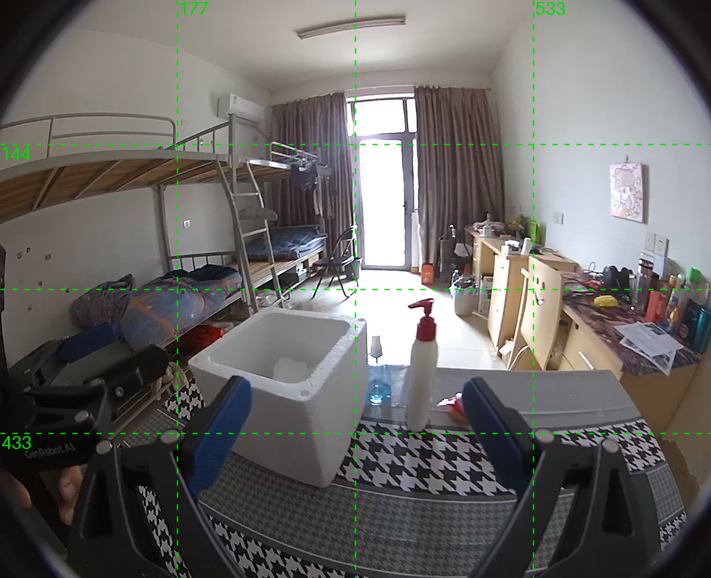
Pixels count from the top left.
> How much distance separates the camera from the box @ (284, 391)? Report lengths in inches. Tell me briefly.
Estimated at 9.2 inches.
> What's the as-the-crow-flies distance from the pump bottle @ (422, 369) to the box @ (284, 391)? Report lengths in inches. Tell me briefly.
About 7.3 inches.
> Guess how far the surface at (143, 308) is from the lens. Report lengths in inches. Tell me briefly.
Approximately 42.1 inches.
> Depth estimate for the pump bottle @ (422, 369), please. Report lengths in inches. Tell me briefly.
It's about 13.3 inches away.
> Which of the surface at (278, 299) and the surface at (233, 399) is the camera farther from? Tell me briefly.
The surface at (278, 299), it's more distant.
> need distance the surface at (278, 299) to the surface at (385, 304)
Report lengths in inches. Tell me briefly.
43.9 inches or so.
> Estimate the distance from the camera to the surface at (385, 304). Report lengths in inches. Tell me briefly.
Roughly 111.0 inches from the viewpoint.
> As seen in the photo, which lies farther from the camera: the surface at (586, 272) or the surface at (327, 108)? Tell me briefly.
The surface at (327, 108) is the more distant one.
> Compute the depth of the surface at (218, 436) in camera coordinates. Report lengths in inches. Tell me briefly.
Looks like 3.0 inches.
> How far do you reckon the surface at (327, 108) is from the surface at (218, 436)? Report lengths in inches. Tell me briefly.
Roughly 167.7 inches.
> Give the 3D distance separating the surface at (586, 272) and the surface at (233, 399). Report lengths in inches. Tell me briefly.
About 66.8 inches, straight-line.
